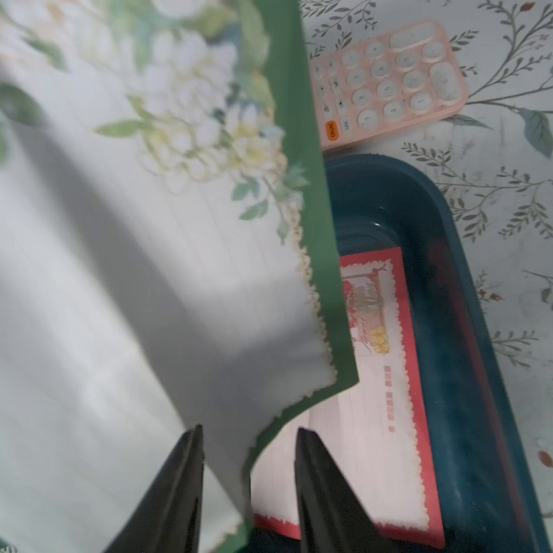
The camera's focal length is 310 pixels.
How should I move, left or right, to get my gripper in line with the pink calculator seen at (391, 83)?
right
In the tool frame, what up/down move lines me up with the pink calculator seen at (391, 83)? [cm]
10.3 centimetres up
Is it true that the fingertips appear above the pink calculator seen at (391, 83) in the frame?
no
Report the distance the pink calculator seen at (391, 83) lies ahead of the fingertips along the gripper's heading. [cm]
22.2 centimetres
